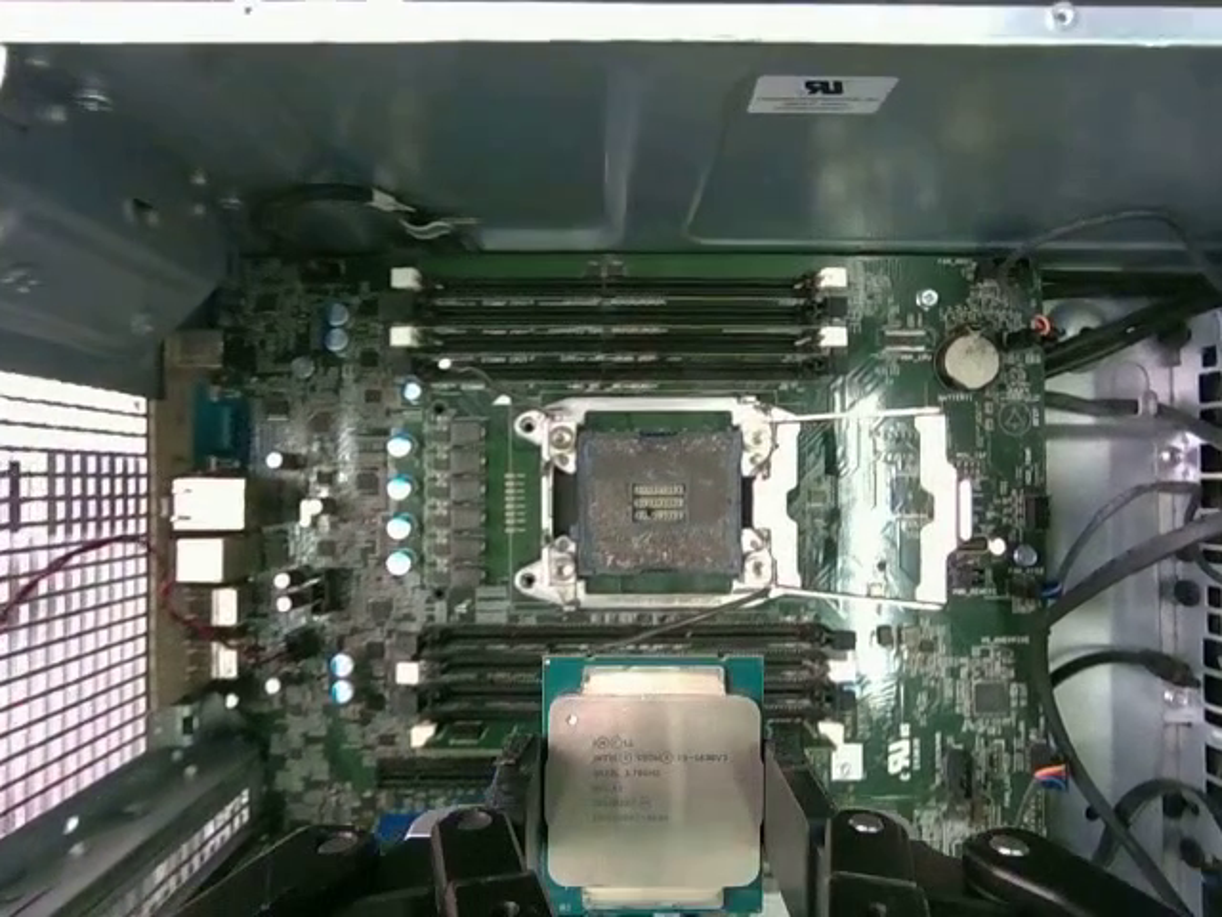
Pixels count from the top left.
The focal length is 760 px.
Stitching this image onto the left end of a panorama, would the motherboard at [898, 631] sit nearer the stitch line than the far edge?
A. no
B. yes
B.

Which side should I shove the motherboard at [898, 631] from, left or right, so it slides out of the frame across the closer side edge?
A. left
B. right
A.

